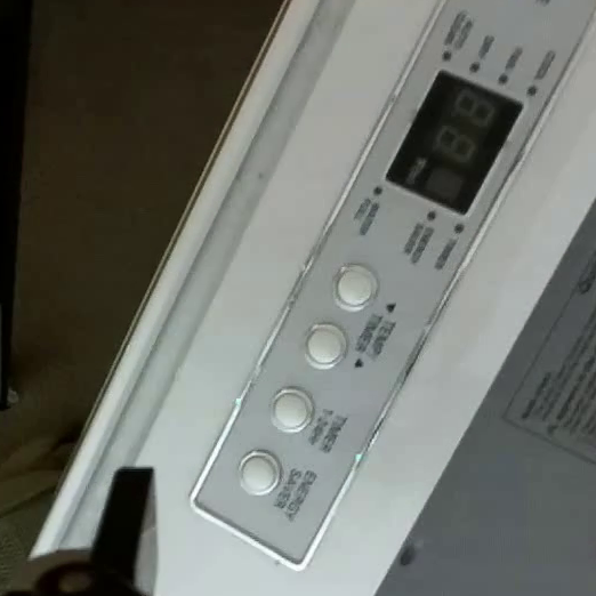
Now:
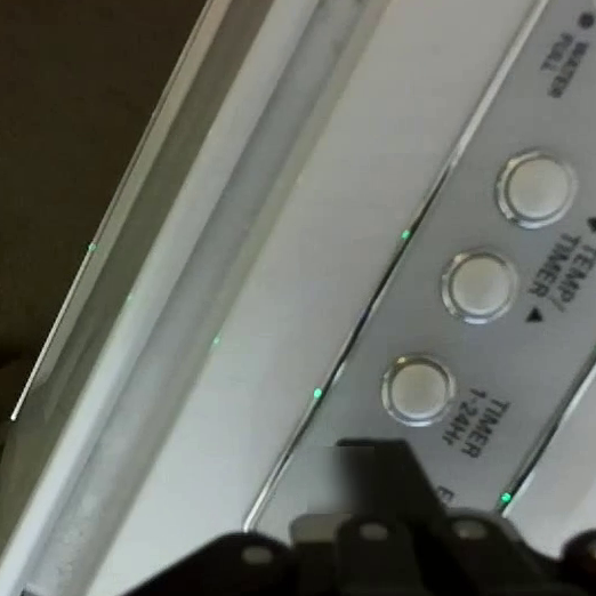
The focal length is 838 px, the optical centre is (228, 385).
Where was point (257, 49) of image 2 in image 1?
[198, 208]
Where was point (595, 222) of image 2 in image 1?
[390, 306]
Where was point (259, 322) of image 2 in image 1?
[198, 370]
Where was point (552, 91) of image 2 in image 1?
[360, 232]
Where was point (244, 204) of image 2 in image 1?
[193, 299]
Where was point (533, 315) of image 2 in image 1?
[358, 363]
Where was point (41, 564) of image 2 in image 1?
[71, 531]
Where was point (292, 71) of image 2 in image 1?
[221, 219]
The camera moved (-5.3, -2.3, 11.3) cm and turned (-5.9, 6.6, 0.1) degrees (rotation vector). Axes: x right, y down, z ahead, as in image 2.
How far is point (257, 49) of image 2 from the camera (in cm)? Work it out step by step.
Same point in image 1: (198, 208)
Lens distortion: small
Corrected for the turn = (198, 208) rotated by (5.9, -6.6, -0.1) degrees = (98, 113)
Parallax in x = 98 - 257 = -159 px
Pixels from centre = 98 - 228 = -130 px
Depth = (focal length · move right - pixels from centre · move ahead) / parallax = (838 · (-5.3) - (-130) · 11.3) / (-159) = (-4441.4 - (-1469)) / (-159) = -2972.4 / (-159) = 18.7 cm
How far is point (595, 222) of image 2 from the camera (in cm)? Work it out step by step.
Same point in image 1: (390, 306)
Lens distortion: small
Corrected for the turn = (390, 306) rotated by (5.9, -6.6, -0.1) degrees = (293, 219)
Parallax in x = 293 - 595 = -302 px
Pixels from centre = 293 - 228 = 65 px
Depth = (focal length · move right - pixels from centre · move ahead) / parallax = (838 · (-5.3) - 65 · 11.3) / (-302) = (-4441.4 - 734.5) / (-302) = -5175.9 / (-302) = 17.1 cm
